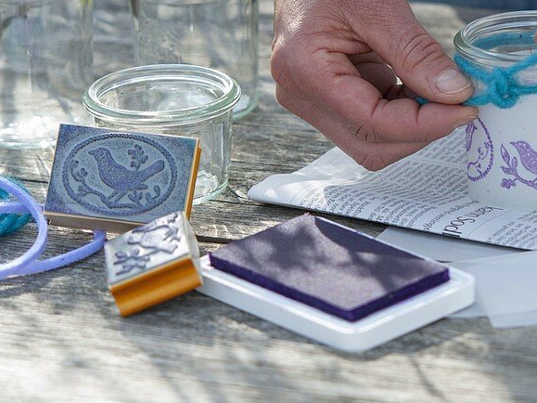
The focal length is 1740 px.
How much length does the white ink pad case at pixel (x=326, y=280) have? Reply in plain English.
10.3 centimeters or so.

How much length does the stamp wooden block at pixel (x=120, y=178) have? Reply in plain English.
6.0 centimeters or so.

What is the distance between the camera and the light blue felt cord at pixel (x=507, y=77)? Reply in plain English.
71.5 centimeters.

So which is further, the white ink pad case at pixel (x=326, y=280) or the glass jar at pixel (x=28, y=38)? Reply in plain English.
I think the glass jar.

